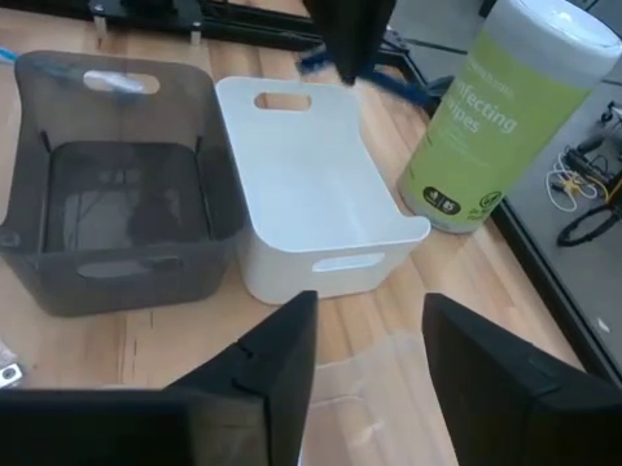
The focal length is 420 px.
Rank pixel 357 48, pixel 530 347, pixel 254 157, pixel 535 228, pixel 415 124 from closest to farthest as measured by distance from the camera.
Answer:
1. pixel 530 347
2. pixel 357 48
3. pixel 254 157
4. pixel 415 124
5. pixel 535 228

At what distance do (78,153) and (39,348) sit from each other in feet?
0.590

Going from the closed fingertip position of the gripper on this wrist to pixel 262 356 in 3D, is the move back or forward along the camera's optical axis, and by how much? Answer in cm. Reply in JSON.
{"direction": "back", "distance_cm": 3.9}

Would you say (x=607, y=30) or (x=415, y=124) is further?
(x=415, y=124)

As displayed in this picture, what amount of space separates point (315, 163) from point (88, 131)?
21.0cm

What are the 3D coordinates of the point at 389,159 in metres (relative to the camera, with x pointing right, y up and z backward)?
(0.094, 0.087, -0.497)

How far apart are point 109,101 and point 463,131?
12.14 inches

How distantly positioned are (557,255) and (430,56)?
1710mm

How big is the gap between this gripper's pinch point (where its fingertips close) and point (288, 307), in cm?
2.8

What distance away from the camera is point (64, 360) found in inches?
10.66

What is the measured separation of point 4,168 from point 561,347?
1.673 feet

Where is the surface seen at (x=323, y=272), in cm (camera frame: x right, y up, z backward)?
(0.9, -2.8, -30.2)

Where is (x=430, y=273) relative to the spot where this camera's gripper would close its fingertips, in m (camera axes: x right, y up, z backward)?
(0.097, -0.020, -0.289)

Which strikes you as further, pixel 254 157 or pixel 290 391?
pixel 254 157

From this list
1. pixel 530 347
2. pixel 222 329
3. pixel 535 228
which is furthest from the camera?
pixel 535 228

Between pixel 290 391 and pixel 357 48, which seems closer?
pixel 290 391

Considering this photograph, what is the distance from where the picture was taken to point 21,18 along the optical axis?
1.580 ft

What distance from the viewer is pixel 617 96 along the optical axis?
10.347 feet

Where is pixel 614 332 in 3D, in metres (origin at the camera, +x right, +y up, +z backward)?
(1.241, -0.405, -1.617)

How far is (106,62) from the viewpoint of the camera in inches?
13.79

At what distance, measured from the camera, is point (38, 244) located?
0.313 m

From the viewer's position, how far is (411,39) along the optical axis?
2948 millimetres

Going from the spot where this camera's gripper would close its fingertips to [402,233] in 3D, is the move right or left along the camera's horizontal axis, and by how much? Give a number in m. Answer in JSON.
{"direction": "right", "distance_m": 0.058}

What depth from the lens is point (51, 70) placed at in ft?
1.098

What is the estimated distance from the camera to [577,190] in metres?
2.182

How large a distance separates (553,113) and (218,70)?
37.8cm

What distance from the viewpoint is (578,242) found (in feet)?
6.085
